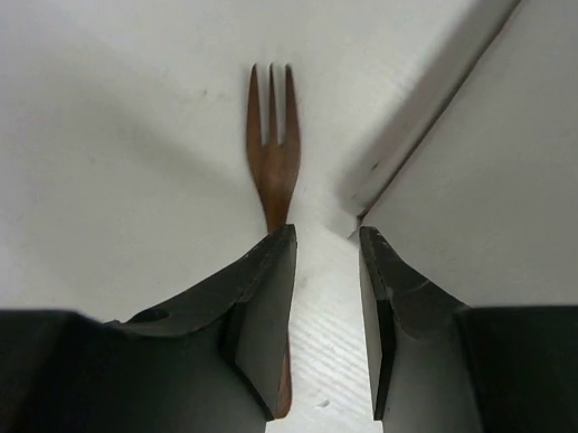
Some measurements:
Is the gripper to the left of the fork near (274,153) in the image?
No.
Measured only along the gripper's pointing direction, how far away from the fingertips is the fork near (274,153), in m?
0.051
